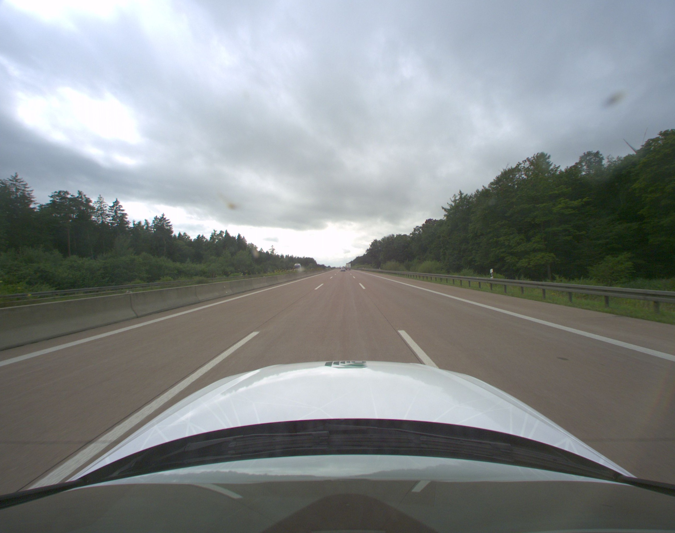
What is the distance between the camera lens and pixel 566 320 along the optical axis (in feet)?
22.3

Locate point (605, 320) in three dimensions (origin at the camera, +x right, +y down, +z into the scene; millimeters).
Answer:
(6970, 1448, 6685)

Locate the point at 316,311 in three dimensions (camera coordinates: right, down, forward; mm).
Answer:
(-890, 1596, 8827)

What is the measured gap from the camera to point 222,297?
1350cm

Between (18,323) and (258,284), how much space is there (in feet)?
48.2

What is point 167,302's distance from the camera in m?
9.71

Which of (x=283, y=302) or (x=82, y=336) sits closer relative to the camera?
(x=82, y=336)

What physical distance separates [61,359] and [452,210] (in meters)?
74.7

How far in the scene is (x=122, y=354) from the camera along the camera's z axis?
4.61 m

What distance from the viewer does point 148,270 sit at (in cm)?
5708

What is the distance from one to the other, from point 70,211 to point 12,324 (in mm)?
96016

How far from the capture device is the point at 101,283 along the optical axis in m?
45.8

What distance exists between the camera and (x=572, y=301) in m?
10.2

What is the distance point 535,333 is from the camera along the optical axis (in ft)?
18.0

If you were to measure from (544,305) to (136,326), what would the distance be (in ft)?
43.7

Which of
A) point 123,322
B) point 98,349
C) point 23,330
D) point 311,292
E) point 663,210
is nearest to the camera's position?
point 98,349

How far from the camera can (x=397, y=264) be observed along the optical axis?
207 ft

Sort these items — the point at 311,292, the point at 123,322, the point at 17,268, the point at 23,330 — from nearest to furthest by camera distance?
the point at 23,330 < the point at 123,322 < the point at 311,292 < the point at 17,268

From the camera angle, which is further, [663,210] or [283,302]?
[663,210]

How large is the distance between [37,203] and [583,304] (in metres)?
102

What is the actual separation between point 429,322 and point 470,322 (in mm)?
1074

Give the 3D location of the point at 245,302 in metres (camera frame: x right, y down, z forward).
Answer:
(-4.43, 1.68, 11.59)

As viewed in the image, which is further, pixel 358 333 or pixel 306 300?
pixel 306 300
